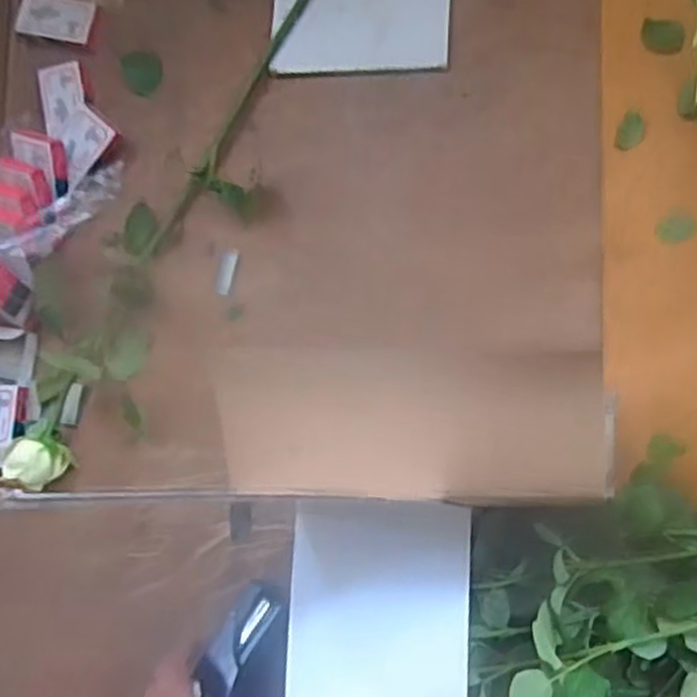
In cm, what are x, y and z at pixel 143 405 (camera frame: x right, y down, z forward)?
(-15.5, 5.3, 68.5)

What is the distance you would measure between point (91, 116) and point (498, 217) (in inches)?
14.44

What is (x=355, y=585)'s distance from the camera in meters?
0.506

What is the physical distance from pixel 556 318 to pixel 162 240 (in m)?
0.348

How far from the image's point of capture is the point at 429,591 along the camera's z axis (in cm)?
48.9

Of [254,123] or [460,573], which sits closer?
[460,573]

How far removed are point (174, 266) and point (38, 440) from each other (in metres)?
0.178

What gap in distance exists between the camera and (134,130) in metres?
0.744

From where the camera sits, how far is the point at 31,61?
808 millimetres

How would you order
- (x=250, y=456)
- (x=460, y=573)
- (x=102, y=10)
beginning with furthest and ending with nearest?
(x=102, y=10), (x=460, y=573), (x=250, y=456)

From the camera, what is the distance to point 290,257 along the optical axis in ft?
2.225

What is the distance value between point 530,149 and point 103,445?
1.431ft

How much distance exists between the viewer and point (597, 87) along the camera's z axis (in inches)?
24.01

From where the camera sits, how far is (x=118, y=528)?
2.159 feet

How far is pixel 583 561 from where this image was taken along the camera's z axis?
492 millimetres

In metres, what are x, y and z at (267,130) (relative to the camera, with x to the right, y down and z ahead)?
(-0.056, -0.185, 0.712)

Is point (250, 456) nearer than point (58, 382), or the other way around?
point (250, 456)

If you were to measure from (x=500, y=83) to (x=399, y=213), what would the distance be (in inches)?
5.57

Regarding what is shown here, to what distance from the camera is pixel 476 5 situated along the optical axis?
0.664m

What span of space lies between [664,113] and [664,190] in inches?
2.52

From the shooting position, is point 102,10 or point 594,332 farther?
point 102,10

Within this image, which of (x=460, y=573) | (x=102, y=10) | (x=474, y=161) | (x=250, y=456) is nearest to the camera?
(x=250, y=456)

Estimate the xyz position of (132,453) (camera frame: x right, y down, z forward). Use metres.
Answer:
(-0.163, 0.091, 0.681)
